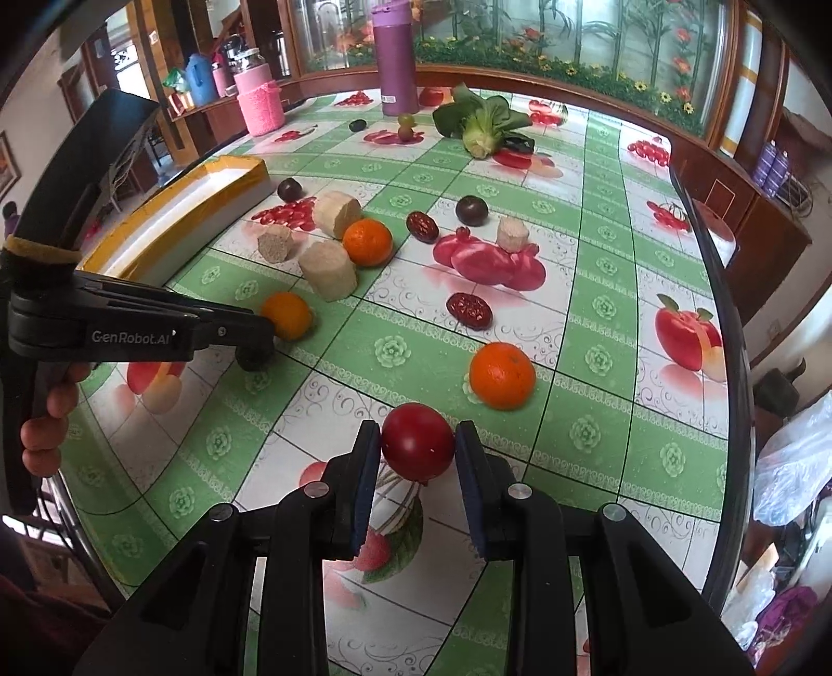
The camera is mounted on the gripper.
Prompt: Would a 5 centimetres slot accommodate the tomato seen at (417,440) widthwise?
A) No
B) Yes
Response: B) Yes

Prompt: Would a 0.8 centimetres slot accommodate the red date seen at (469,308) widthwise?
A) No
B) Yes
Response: A) No

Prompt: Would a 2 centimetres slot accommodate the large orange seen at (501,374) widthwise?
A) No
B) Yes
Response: A) No

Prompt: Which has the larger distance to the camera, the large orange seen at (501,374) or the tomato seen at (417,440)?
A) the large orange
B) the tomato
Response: A) the large orange

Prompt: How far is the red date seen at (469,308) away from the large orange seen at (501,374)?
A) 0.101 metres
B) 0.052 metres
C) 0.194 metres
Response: B) 0.052 metres

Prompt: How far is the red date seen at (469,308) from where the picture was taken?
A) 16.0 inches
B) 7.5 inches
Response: B) 7.5 inches

